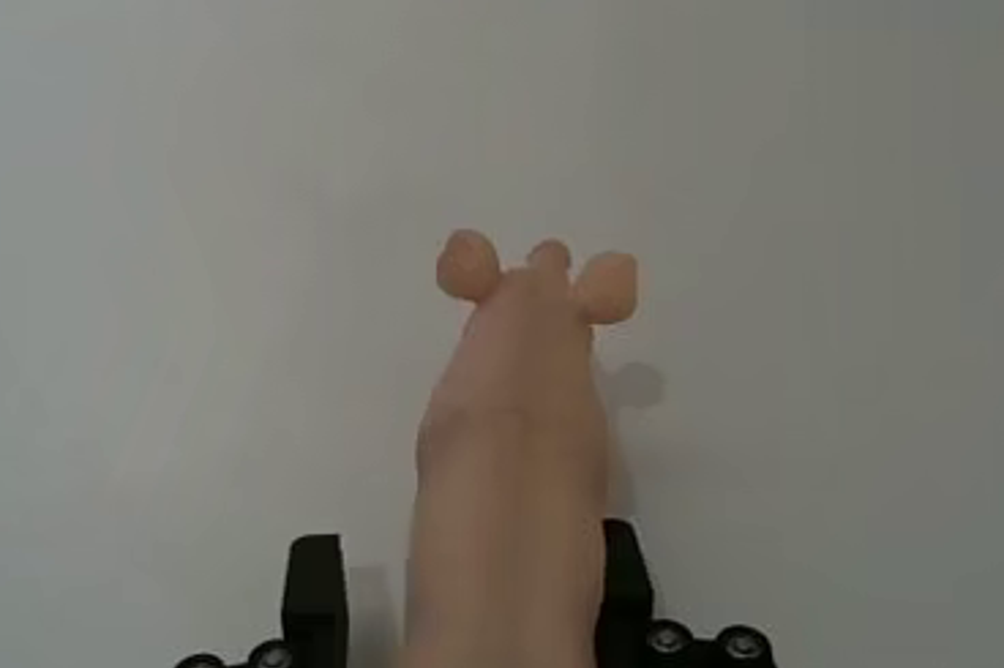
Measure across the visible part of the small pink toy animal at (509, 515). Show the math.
Physical size: about 2.7 cm
Edges: (415, 508), (600, 523)
Apparent size = sqrt((600 - 415)^2 + (523 - 508)^2) = 186 px
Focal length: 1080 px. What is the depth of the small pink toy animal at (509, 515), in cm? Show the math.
Distance from the camera = focal length * physical size / apparent size = 1080 * 2.7 / 186 = 15.7 cm
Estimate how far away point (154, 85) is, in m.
0.24
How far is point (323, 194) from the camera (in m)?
0.23
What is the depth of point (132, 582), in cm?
19.0
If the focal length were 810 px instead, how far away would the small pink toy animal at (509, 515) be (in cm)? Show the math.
Distance from the camera = focal length * physical size / apparent size = 810 * 2.7 / 186 = 11.8 cm
